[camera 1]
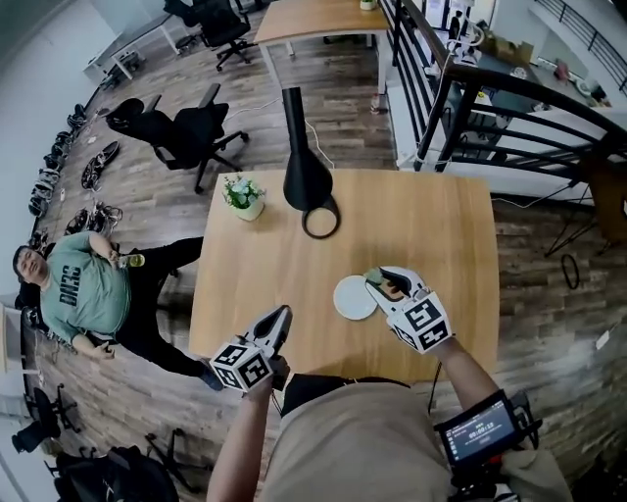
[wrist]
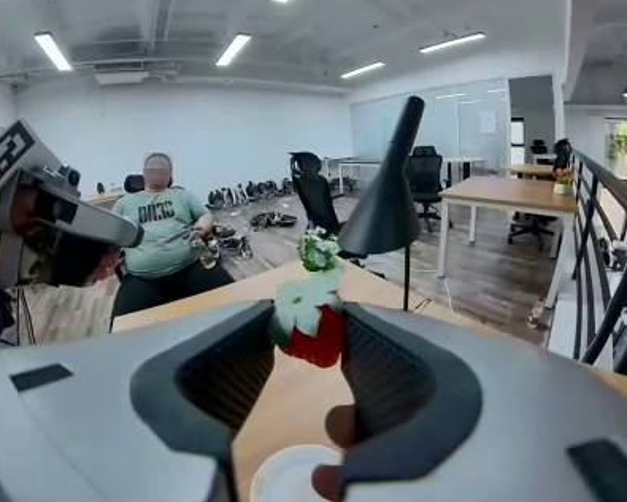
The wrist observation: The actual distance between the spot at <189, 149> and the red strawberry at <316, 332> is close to 18 feet.
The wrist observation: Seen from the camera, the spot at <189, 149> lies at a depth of 14 feet.
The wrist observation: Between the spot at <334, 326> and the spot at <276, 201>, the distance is 18 feet.
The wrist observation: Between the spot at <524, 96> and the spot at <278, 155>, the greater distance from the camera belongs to the spot at <278, 155>.
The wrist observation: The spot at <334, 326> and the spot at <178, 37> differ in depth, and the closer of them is the spot at <334, 326>.
